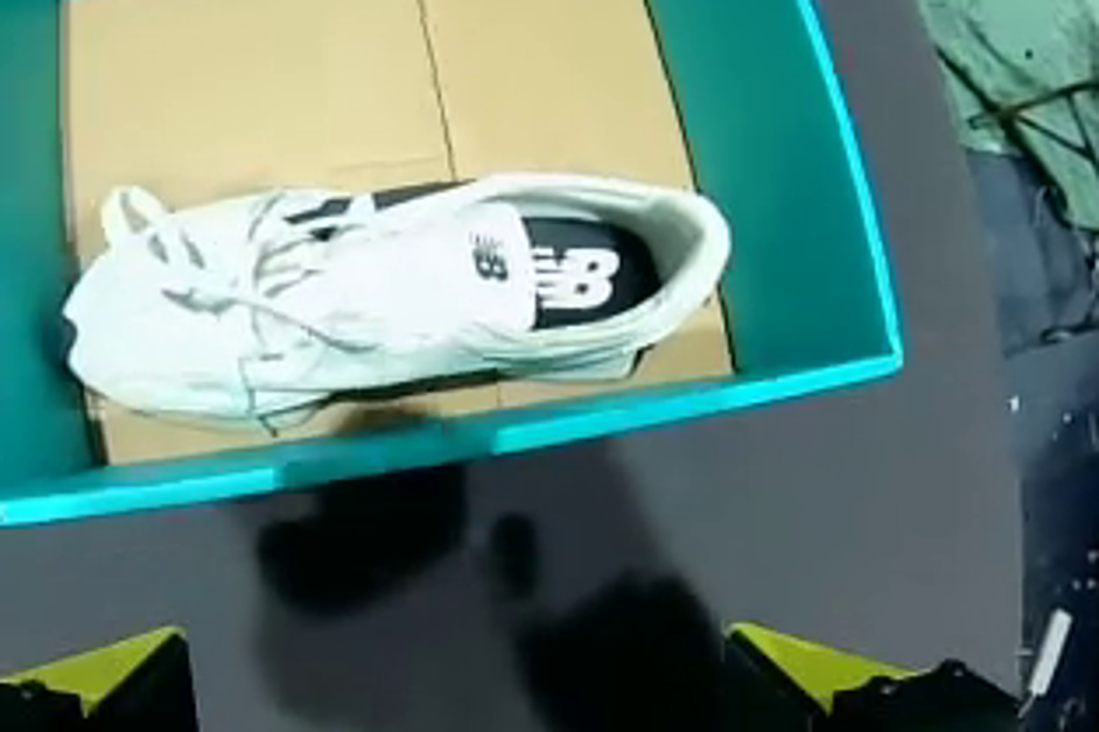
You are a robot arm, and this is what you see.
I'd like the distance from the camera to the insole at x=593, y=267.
345 millimetres
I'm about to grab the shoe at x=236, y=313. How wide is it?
79 millimetres
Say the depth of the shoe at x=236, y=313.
284 millimetres
